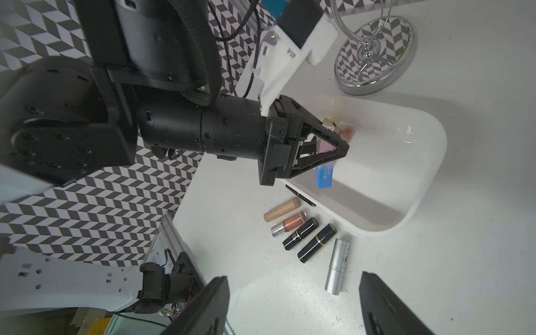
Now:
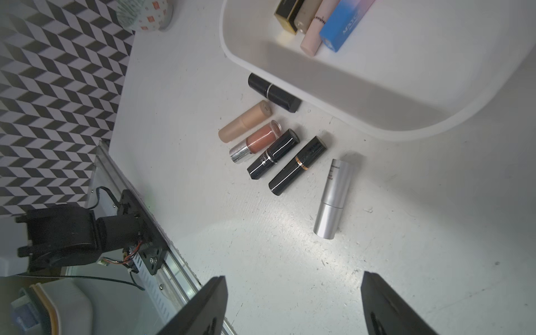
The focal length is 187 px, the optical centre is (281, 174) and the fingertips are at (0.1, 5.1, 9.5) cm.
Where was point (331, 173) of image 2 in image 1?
[335, 248]
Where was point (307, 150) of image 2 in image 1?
[324, 232]
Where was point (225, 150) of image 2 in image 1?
[267, 227]
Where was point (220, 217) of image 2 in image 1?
[259, 278]
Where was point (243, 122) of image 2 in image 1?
[281, 209]
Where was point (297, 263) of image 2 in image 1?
[317, 319]
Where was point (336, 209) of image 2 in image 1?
[339, 272]
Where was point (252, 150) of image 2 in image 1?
[286, 229]
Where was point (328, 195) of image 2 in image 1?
[334, 263]
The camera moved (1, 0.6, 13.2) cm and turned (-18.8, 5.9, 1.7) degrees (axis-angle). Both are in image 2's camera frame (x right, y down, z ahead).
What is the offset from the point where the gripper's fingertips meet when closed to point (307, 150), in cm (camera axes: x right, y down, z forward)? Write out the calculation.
Same point in image 1: (324, 232)
Lens distortion: small, but non-square pixels can throw off triangulation
Estimated depth ≈ 20.1 cm
Right of the camera = (x − centre x) × depth ÷ focal length = (307 − 281) × 20.1 ÷ 187 = 2.8 cm
Down from the camera = (y − centre y) × depth ÷ focal length = (150 − 174) × 20.1 ÷ 187 = -2.6 cm
From the fingertips = (right, down, depth) − fingertips = (2.8, -2.6, 20.1) − (0.1, 5.1, 9.5) = (2.7, -7.7, 10.6) cm
Is that point where the fingertips would close? no
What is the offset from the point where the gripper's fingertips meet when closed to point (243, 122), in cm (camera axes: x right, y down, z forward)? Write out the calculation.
Same point in image 1: (281, 209)
Lens distortion: small, but non-square pixels can throw off triangulation
Estimated depth ≈ 24.8 cm
Right of the camera ≈ -5.0 cm
Down from the camera ≈ -6.6 cm
From the fingertips = (right, down, depth) − fingertips = (-5.0, -6.6, 24.8) − (0.1, 5.1, 9.5) = (-5.1, -11.7, 15.3) cm
Is that point where the fingertips would close? no
